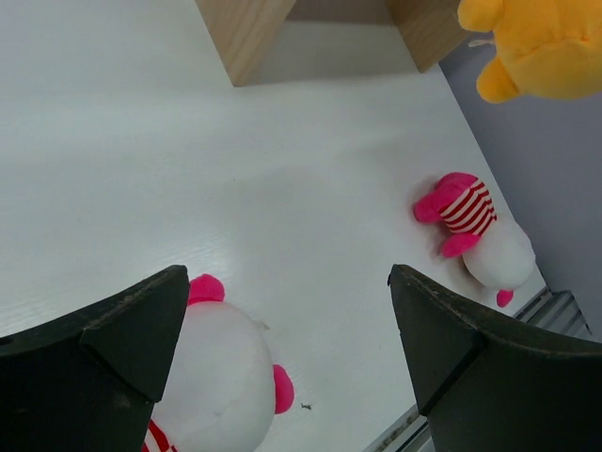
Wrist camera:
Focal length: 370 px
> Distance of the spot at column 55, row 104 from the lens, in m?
Approximately 0.325 metres
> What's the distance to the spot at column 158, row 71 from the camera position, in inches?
Approximately 15.3 inches
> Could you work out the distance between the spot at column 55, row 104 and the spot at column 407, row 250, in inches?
Approximately 16.9 inches
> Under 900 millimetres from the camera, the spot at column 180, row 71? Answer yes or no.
Yes
